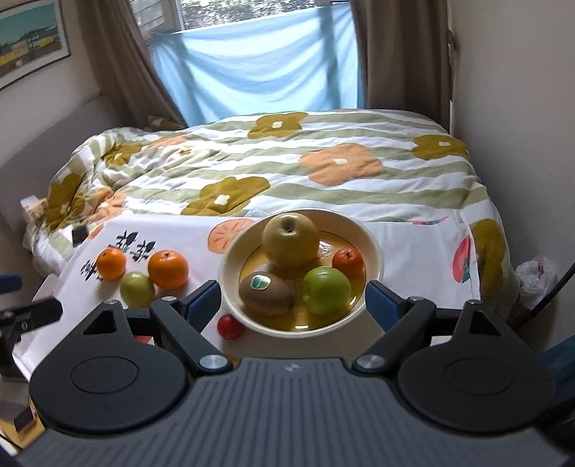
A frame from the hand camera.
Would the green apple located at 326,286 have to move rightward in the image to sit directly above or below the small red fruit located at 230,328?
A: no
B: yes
A: no
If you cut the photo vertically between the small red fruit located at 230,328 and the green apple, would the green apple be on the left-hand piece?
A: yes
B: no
B: no
